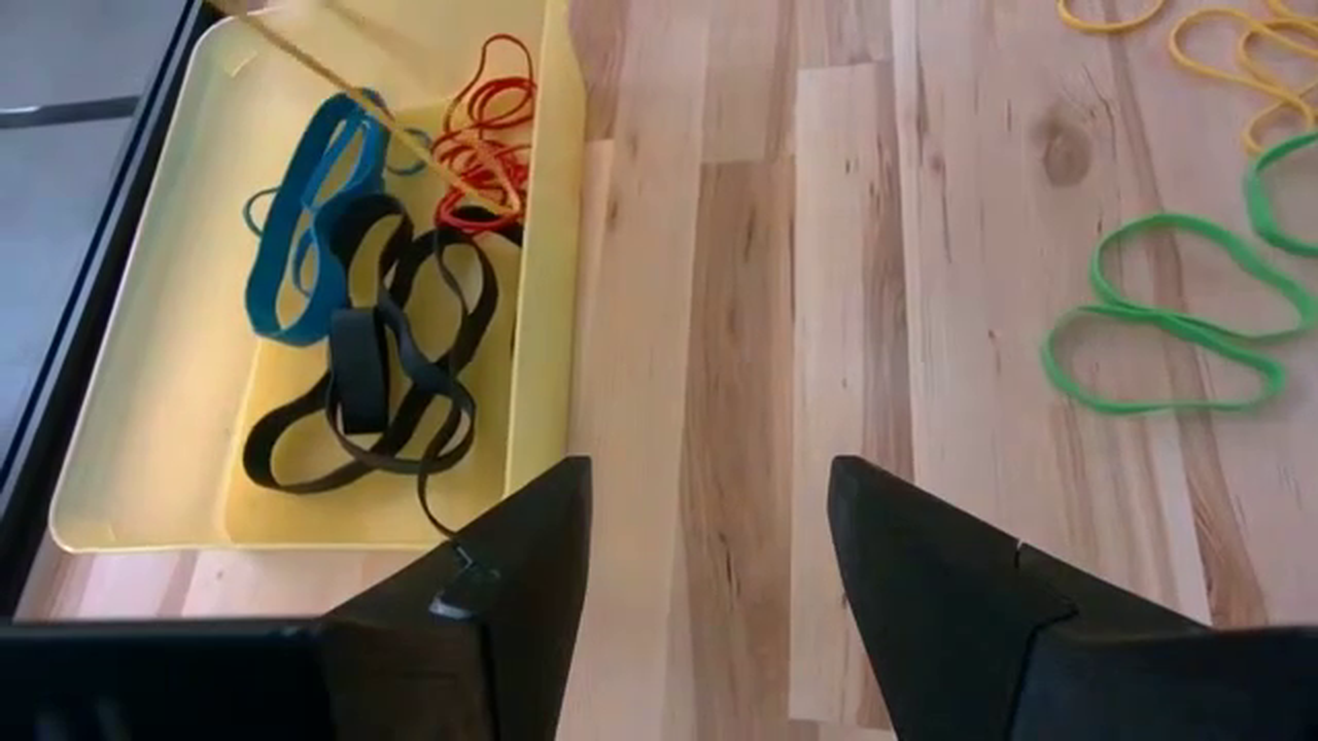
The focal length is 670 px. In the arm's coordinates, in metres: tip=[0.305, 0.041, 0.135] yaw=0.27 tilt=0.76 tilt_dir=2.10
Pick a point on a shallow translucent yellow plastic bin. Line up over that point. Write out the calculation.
Shallow translucent yellow plastic bin: pixel (153, 492)
Going straight down, the gripper lands at: (791, 577)
Error right in the image ≈ -0.262 m
Error up in the image ≈ 0.035 m
Image right, in the arm's axes = (cos(yaw), sin(yaw)) = (cos(0.27), sin(0.27)) = (0.964, 0.267)
Image up, in the arm's axes = (-sin(yaw), cos(yaw)) = (-0.267, 0.964)
Move = error right × image right + error up × image up = -0.262 × (0.964, 0.267) + 0.035 × (-0.267, 0.964) = (-0.262, -0.036) m
Target = tip + move = (0.305, 0.041) + (-0.262, -0.036) = (0.043, 0.005) m
Distance to move = √((-0.262)² + (-0.036)²) = 0.264 m
Lined up to begin with (within 0.02 m)? 0.264 ≥ 0.02, so no
